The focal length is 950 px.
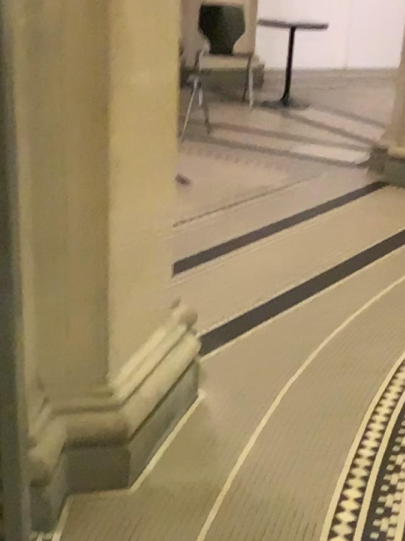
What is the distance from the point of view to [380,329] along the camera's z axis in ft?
12.5

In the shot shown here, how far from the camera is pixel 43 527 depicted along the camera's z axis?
6.84 feet

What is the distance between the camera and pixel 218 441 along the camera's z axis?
2.83 m

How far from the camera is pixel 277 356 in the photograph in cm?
348

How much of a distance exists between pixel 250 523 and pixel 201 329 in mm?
1337

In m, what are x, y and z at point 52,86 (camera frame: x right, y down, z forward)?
(-0.35, -0.42, 2.30)

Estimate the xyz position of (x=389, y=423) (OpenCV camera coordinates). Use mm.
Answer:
(599, 489, 3005)

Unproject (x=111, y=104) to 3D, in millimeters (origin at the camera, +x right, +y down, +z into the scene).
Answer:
(-228, -410, 2454)

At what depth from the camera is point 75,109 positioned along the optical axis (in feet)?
7.80

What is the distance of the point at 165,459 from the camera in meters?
2.71

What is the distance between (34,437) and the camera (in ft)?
7.02

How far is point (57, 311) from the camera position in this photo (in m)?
2.46

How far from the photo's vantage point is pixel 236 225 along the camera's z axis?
5.02 meters
